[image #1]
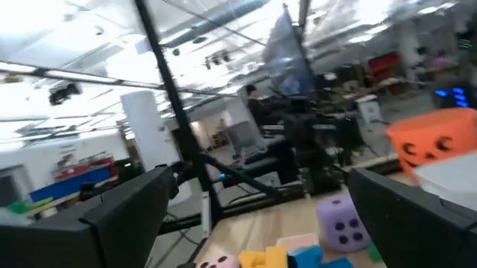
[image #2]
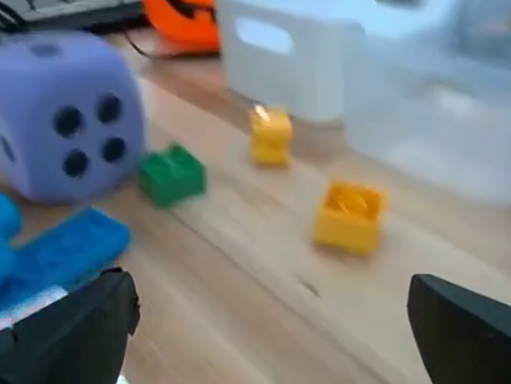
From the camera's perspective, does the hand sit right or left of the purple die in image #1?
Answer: Left.
